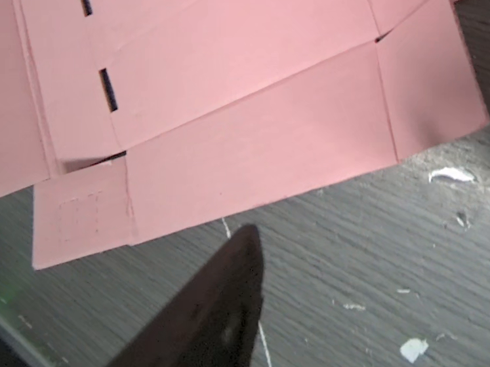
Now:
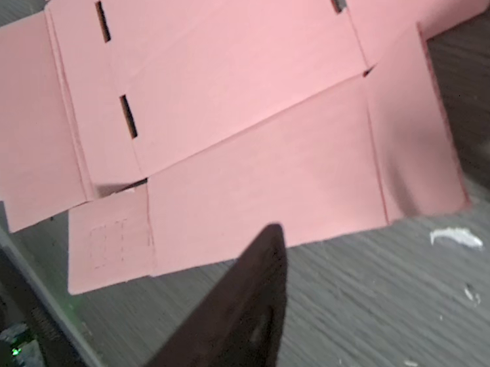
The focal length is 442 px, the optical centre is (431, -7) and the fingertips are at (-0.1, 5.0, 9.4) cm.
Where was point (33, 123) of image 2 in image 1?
out of view
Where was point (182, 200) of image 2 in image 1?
[169, 167]
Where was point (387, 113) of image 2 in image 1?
[411, 65]
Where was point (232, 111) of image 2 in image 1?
[234, 79]
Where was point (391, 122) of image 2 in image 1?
[415, 71]
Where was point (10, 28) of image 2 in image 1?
out of view
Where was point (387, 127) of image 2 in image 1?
[410, 76]
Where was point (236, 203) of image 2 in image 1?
[236, 163]
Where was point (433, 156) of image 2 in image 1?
[458, 92]
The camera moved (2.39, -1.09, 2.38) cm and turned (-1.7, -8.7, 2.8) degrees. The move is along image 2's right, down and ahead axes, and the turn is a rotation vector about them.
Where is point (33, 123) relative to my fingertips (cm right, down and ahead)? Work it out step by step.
In image 1: out of view, so can't triangulate
Depth ≈ 22.3 cm
Right of the camera ≈ -20.1 cm
Down from the camera ≈ 6.1 cm
Offset = (right, down, depth) - fingertips = (-20.1, 6.1, 22.3) - (-0.1, 5.0, 9.4) = (-20.0, 1.1, 12.9) cm
Between the fingers? no
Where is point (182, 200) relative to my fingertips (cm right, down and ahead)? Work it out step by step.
In image 1: (169, 167)
Lens distortion: small
Without the rotation = (169, 167) rotated by (1.7, 8.7, -2.8) degrees = (263, 150)
Shift in x = 263 - 182 = 81 px
Pixels from centre = 263 - 431 = -168 px
Depth = (focal length · move right - pixels from centre · move ahead) / shift = (442 · 2.39 - (-168) · 2.38) / 81 = (1056.38 - (-399.84)) / 81 = 1456.22 / 81 = 18.0 cm
Right of the camera ≈ -10.2 cm
Down from the camera ≈ 7.9 cm
Offset = (right, down, depth) - fingertips = (-10.2, 7.9, 18.0) - (-0.1, 5.0, 9.4) = (-10.1, 2.9, 8.6) cm
Between the fingers? no
